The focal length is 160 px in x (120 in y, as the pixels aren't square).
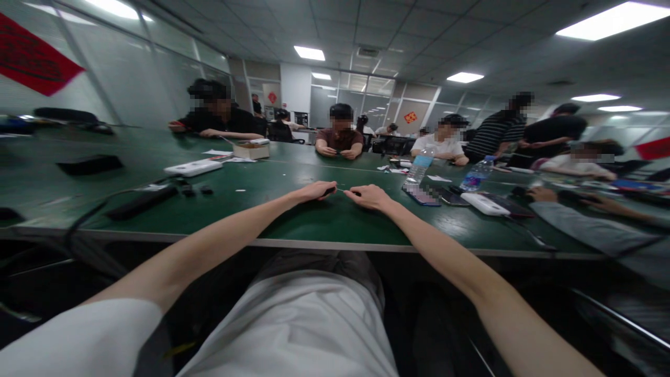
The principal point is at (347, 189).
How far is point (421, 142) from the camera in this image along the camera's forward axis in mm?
1543

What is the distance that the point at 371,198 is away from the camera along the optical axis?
15.79 inches

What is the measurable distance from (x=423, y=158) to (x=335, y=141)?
956 mm

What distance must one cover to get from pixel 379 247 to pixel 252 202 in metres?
0.345

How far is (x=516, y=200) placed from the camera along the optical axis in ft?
2.113

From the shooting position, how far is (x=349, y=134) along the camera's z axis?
1.375m

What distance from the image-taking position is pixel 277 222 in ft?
1.145

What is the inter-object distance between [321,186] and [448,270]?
327 mm

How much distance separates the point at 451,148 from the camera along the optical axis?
161.5 cm

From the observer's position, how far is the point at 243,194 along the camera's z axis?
0.448 metres

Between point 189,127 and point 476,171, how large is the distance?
1.716 m

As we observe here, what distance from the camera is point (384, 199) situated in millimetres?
404

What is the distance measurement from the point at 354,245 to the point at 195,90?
1.614m

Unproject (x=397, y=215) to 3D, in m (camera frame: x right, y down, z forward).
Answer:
(0.110, 0.075, 0.357)

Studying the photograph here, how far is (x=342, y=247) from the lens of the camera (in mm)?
298

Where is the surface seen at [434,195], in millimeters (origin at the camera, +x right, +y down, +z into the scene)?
(307, 28, 574)

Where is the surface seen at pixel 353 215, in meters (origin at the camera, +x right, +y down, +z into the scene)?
(0.014, 0.087, 0.400)
